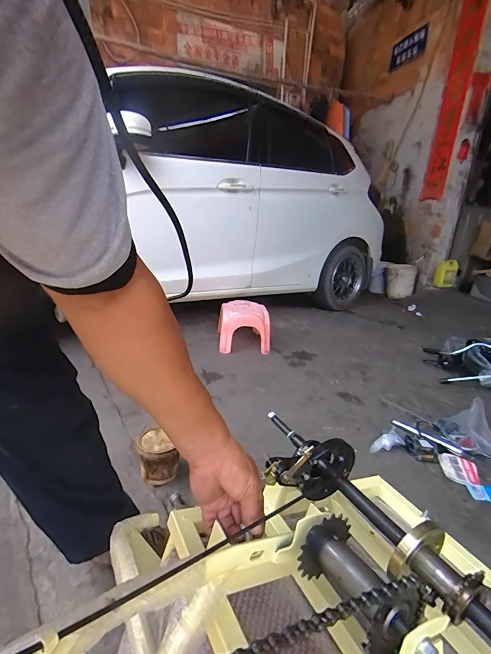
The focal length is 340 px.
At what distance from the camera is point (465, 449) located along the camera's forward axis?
1187 mm

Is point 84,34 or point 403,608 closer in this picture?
point 84,34

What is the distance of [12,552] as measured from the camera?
2.400 feet

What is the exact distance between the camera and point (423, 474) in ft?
3.55

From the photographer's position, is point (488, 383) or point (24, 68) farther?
point (488, 383)

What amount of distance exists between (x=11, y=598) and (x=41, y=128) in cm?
82.7

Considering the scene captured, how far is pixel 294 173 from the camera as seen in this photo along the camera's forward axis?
2039 mm

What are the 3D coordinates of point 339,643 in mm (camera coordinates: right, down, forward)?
(107, 359, 388)

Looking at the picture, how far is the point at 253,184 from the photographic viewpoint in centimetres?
189.8

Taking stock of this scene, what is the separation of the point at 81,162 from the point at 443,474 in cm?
126.0

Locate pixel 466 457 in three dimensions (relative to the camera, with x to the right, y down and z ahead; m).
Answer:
(0.759, 0.450, 1.173)

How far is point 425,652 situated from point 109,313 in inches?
14.62

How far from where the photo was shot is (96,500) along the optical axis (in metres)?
0.60

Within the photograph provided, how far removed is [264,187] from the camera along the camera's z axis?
1953mm

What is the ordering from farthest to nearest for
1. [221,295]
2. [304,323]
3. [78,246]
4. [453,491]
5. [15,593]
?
[304,323], [221,295], [453,491], [15,593], [78,246]

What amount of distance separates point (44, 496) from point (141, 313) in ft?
1.48

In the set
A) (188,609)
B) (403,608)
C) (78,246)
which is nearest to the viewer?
(78,246)

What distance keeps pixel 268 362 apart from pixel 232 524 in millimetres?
1368

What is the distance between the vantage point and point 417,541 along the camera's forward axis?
408 millimetres

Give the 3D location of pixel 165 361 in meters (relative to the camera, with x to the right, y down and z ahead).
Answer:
(-0.076, 0.033, 0.323)

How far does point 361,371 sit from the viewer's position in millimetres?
1735

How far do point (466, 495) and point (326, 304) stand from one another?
74.02 inches

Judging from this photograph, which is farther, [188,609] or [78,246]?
[188,609]
